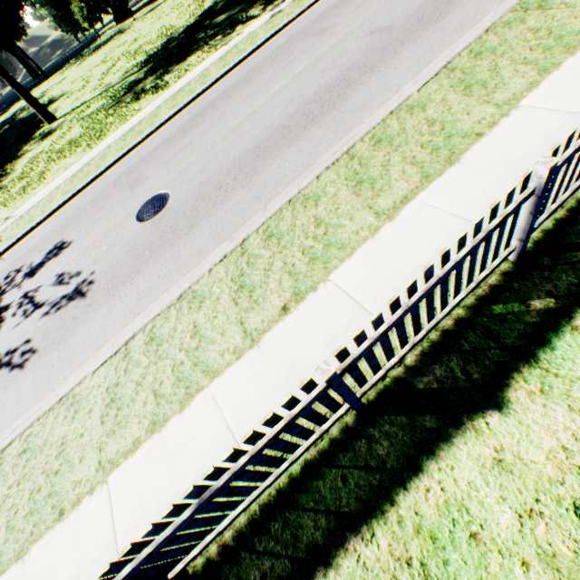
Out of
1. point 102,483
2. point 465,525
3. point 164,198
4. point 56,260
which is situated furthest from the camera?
point 56,260

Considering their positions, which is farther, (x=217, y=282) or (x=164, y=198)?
(x=164, y=198)

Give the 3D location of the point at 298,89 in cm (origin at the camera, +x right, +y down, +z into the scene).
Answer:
(24, -563, 813)

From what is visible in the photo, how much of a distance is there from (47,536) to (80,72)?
4899 centimetres

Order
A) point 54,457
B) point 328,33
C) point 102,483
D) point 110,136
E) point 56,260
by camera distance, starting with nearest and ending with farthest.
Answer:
1. point 102,483
2. point 54,457
3. point 56,260
4. point 328,33
5. point 110,136

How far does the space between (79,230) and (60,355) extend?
479cm

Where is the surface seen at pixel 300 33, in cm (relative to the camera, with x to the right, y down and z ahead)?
(38, -944, 1066)

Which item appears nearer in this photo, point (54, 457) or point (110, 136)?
point (54, 457)

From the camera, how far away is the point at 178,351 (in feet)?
14.9

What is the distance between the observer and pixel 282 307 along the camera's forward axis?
4.20 metres

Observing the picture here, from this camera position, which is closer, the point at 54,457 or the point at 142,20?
the point at 54,457

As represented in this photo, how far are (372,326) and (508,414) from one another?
1.62m

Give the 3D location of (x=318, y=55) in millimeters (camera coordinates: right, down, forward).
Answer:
(871, -7144, 8844)

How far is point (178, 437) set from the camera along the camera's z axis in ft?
12.4

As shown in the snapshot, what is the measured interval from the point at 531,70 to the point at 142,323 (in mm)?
7865

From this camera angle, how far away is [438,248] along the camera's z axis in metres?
3.72

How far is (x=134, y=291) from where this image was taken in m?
6.09

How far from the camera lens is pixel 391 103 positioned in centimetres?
602

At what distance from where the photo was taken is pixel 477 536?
2.34 metres

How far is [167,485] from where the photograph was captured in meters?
3.48

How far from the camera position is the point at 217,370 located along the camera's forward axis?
13.3ft

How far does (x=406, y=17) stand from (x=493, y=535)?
35.9ft

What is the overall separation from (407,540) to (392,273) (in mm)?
2726
